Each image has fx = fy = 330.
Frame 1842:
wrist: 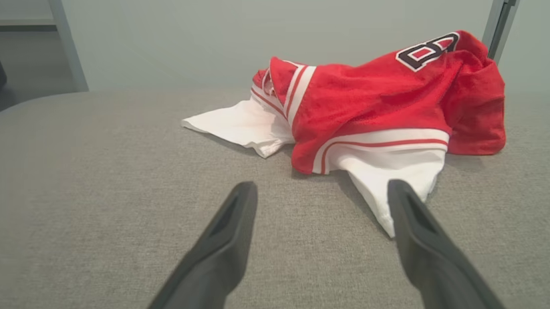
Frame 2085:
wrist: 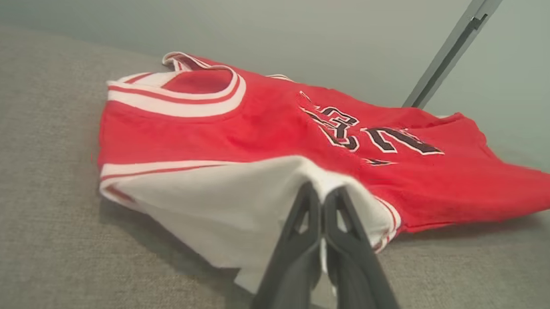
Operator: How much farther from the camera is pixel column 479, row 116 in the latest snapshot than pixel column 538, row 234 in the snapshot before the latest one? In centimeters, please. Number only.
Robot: 56.4
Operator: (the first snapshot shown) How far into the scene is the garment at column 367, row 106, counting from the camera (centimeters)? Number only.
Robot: 25.2
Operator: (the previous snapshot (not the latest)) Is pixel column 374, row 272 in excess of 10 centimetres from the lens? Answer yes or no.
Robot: Yes.
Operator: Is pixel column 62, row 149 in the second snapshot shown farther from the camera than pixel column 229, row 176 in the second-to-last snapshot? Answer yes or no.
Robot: No.
